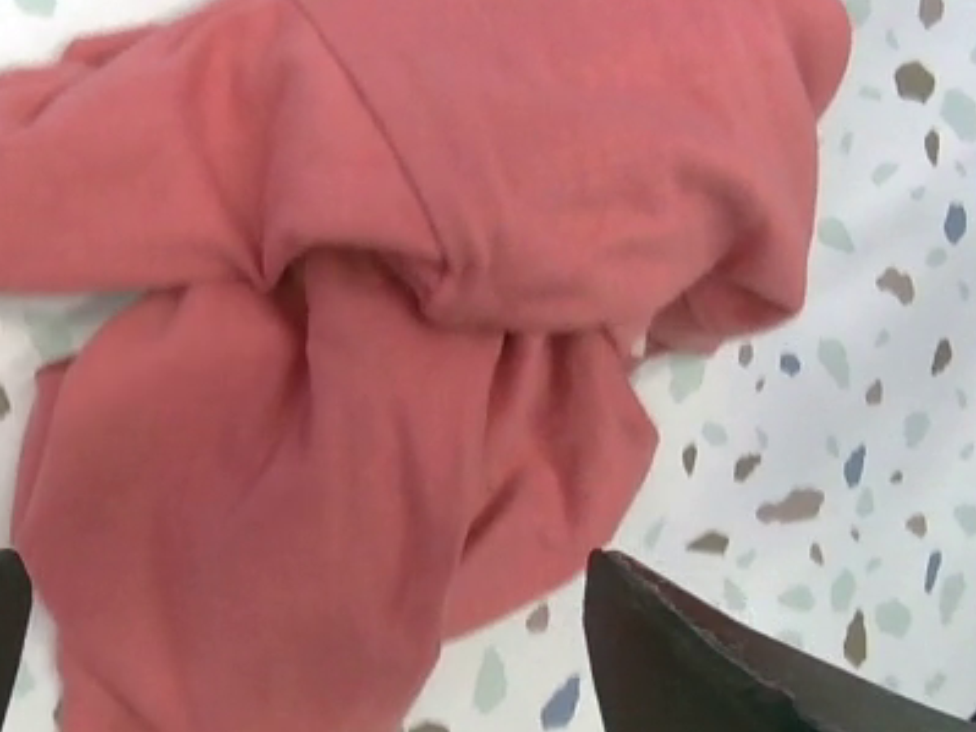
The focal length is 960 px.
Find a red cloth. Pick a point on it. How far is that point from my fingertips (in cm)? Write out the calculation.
Where the fingertips would meet: pixel (300, 569), depth ≈ 14.8 cm
Red cloth: pixel (488, 145), depth ≈ 20.9 cm
Forward = object depth - fingertip depth = 20.9 - 14.8 = 6.1 cm
Right of the fingertips ≈ 3.8 cm
Down from the fingertips ≈ -8.3 cm
Distance = √(forward² + right² + down²) = √(6.1² + 3.8² + (-8.3)²) = 11.0 cm
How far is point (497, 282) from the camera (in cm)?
21.0
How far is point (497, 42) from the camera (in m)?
0.218
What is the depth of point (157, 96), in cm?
22.7
